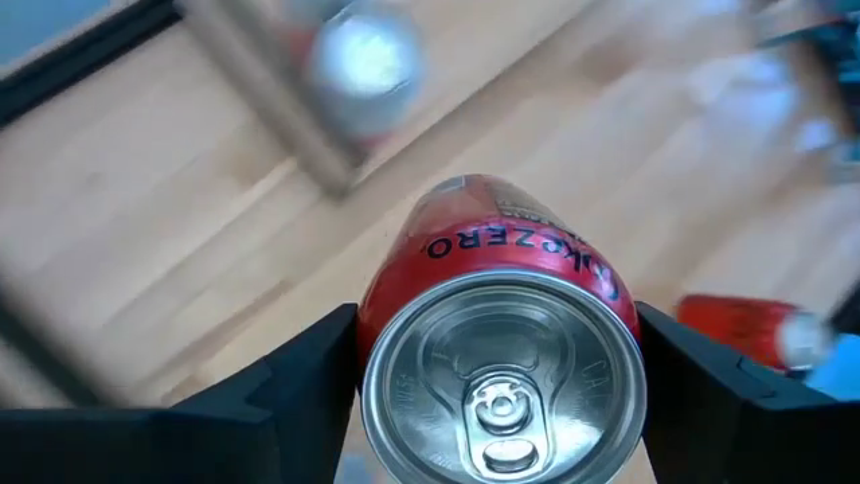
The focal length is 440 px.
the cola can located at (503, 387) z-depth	82 mm
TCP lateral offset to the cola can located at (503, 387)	3 mm to the right
